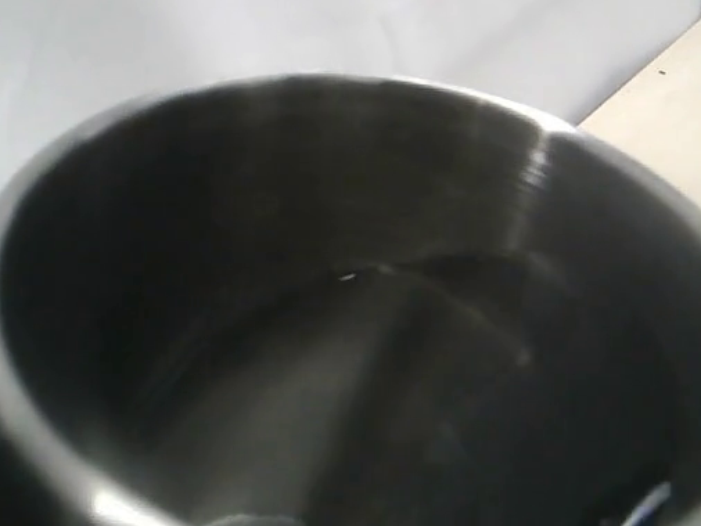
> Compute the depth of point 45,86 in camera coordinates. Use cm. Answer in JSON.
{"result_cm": 32.1}
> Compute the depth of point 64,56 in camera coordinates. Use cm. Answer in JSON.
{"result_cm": 32.2}
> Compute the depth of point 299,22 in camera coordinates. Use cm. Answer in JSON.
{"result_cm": 39.7}
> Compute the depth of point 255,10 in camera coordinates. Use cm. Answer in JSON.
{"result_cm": 37.7}
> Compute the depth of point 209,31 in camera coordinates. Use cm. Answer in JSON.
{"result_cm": 36.4}
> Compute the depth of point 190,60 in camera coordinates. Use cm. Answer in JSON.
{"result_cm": 36.1}
